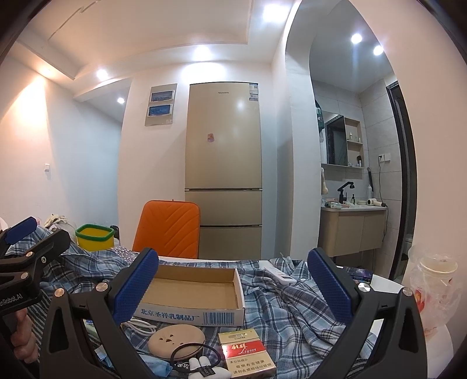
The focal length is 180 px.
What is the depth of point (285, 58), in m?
1.198
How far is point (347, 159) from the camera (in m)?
1.643
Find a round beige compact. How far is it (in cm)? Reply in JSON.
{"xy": [167, 338], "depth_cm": 17.8}
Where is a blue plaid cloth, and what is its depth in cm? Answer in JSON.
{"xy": [297, 328], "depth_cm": 22.4}
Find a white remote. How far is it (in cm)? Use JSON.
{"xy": [281, 277], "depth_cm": 37.6}
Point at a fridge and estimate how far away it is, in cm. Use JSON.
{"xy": [222, 163], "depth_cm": 118.4}
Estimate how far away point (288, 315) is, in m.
0.266
